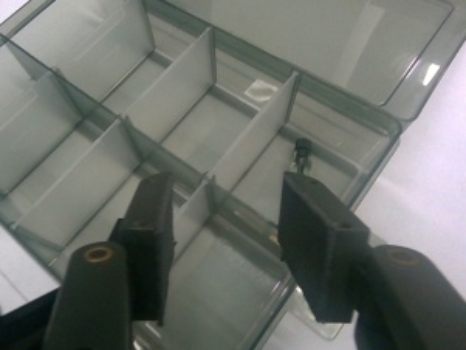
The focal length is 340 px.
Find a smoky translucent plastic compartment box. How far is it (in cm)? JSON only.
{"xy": [109, 92], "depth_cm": 20.3}
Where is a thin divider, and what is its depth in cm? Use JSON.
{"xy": [186, 81], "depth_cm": 17.0}
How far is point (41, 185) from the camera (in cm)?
18.4
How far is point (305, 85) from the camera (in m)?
0.150
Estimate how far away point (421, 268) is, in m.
0.063
